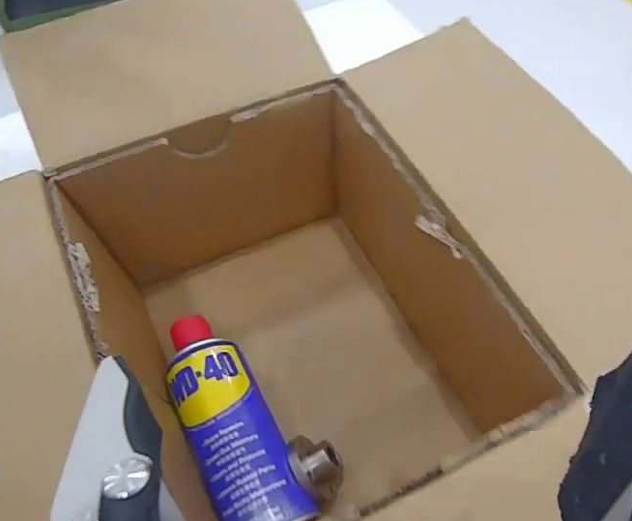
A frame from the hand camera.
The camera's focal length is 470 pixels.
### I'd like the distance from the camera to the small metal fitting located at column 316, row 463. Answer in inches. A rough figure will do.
Measured from the camera, the small metal fitting located at column 316, row 463 is 13 in away.

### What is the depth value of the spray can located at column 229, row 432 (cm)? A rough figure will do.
In camera coordinates, the spray can located at column 229, row 432 has a depth of 32 cm.

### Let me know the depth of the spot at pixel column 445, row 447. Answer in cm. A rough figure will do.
The range from the camera to the spot at pixel column 445, row 447 is 36 cm.

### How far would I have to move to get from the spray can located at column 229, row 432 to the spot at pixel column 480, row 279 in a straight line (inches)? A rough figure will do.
The spot at pixel column 480, row 279 lies at a distance from the spray can located at column 229, row 432 of about 8 in.

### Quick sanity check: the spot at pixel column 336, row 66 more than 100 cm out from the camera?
No

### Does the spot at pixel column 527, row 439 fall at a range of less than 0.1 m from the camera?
No

